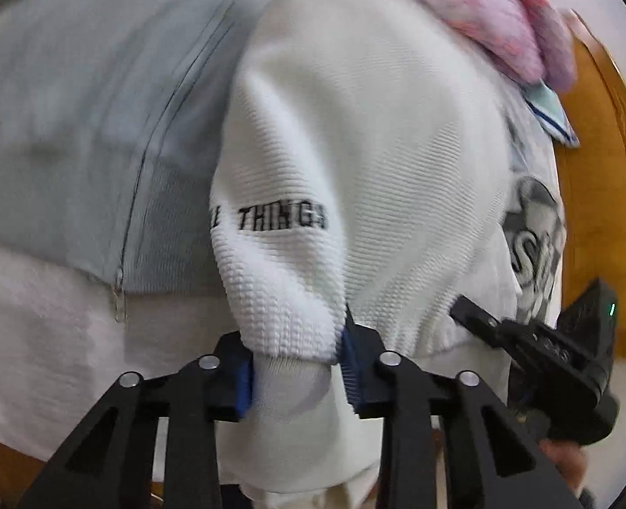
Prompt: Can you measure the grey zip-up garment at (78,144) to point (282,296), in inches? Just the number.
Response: 6.3

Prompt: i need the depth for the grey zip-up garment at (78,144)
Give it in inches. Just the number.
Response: 4.3

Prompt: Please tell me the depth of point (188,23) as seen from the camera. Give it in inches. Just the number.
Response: 5.2

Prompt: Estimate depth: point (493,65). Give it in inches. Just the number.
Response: 17.8

